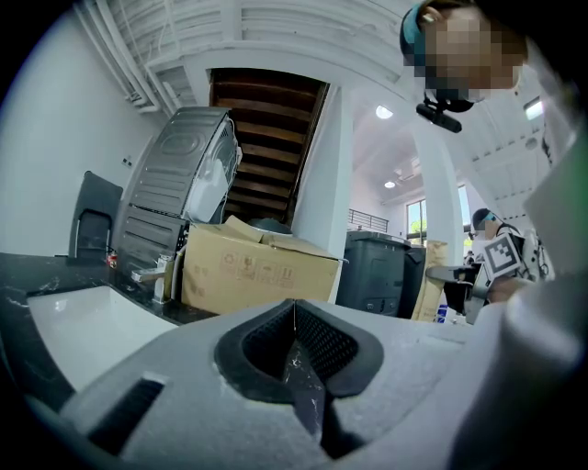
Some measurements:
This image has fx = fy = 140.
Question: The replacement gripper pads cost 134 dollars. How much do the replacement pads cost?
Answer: The replacement gripper pads cost 134 dollars.

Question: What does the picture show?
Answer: A wide-angle view from a gripper shows a brown cardboard box, dark and grey containers, and people in a bright white room.

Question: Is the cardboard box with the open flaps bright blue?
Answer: No, the cardboard box is brown.

Question: By what amount is the spot at column 215, row 216 deeper than the spot at column 203, row 289? (in inches)
Answer: 22.6 inches.

Question: Checking: how far is the point seen at column 253, row 271 from my camera right now? (in inches)
Answer: I'd say 15.8 inches.

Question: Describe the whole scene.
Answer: The fisheye view looks past a gripper's dark jaws into a bright room with white walls and a high ceiling. A brown cardboard box sits near the middle, with stacked grey cases to the left and a dark grey bin to the right. One person leans in at the upper right, and another is farther back on the right side.

